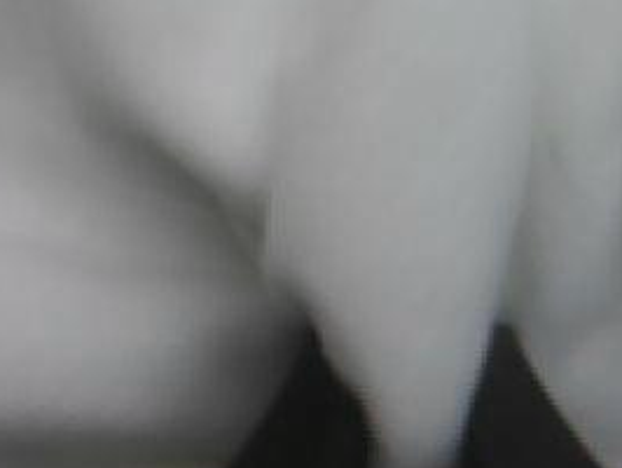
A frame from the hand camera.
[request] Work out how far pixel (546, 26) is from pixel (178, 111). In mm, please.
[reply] Best guess: 40 mm.
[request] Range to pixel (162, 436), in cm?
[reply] I'd say 12.7 cm.
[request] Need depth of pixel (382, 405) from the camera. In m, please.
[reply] Its depth is about 0.106 m.
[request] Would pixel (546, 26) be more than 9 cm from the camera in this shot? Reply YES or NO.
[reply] YES
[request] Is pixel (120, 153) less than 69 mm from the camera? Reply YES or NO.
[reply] NO
